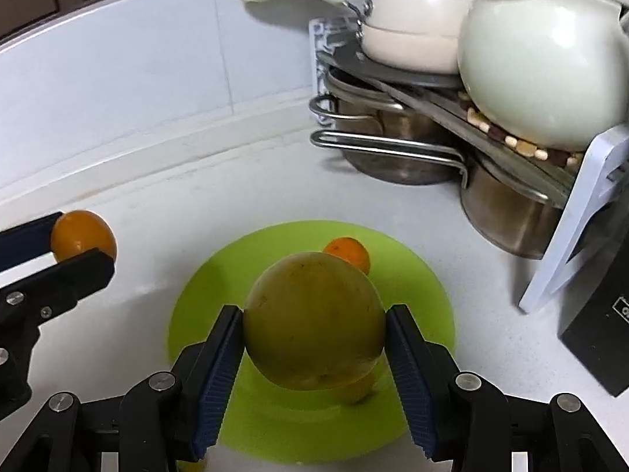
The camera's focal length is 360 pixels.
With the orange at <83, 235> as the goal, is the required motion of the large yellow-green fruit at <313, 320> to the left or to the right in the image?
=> left
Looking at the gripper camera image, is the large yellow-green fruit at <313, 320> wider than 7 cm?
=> No.
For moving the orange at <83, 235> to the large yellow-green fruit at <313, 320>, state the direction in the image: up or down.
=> down
